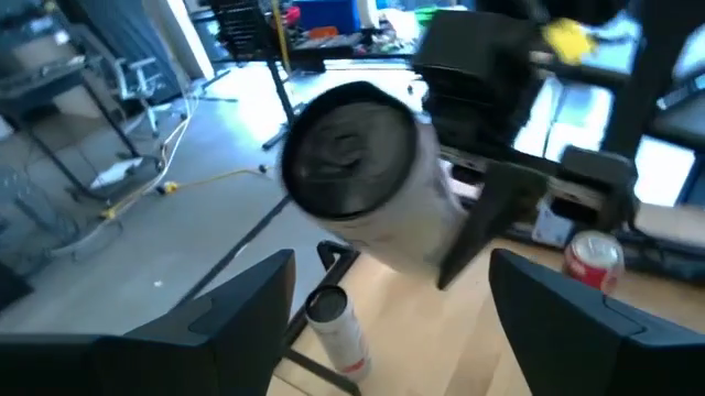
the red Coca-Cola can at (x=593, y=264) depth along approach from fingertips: 28.4 cm.
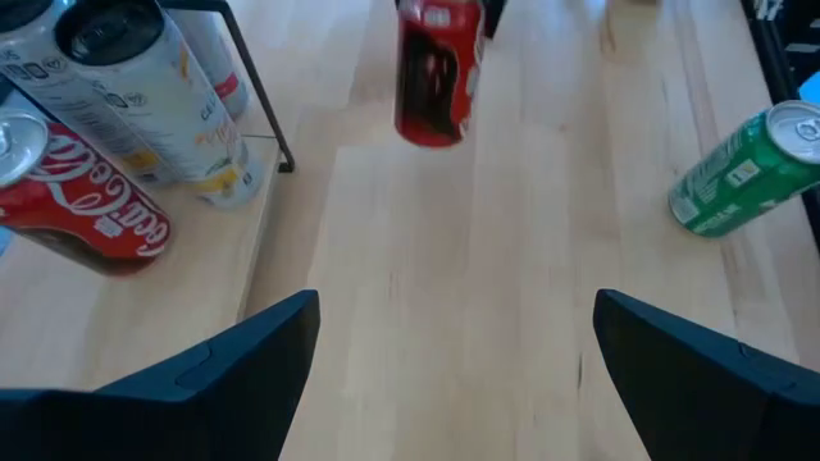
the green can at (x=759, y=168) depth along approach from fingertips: 20.3 cm.
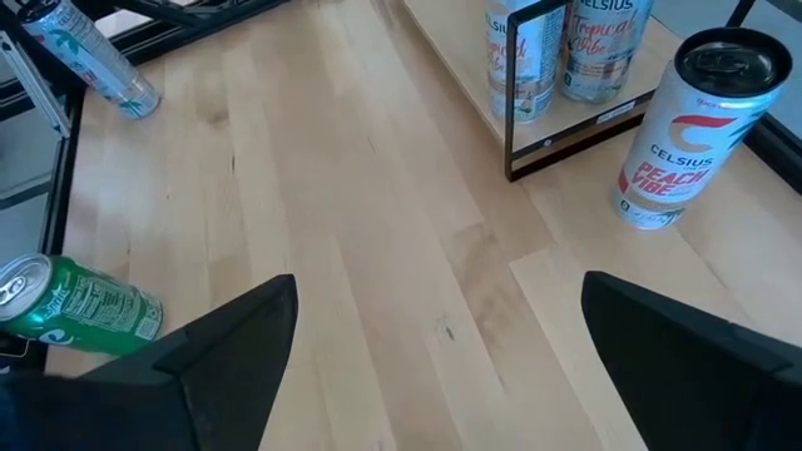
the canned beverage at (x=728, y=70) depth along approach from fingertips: 14.5 cm.
